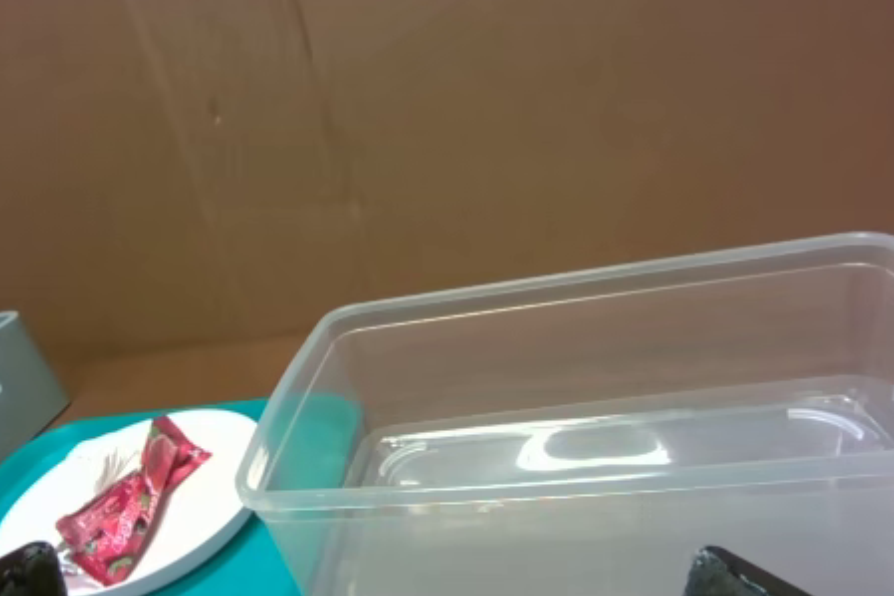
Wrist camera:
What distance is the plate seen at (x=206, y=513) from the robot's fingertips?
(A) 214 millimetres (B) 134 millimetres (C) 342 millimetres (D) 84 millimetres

C

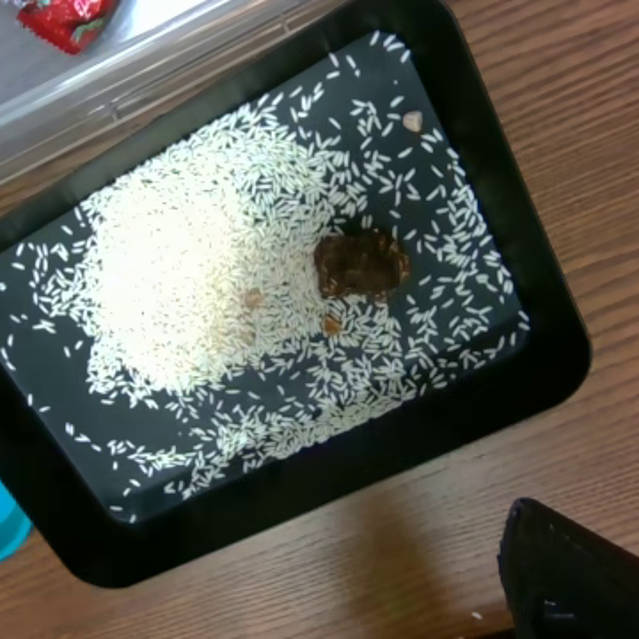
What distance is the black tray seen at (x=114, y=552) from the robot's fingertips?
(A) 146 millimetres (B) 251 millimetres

B

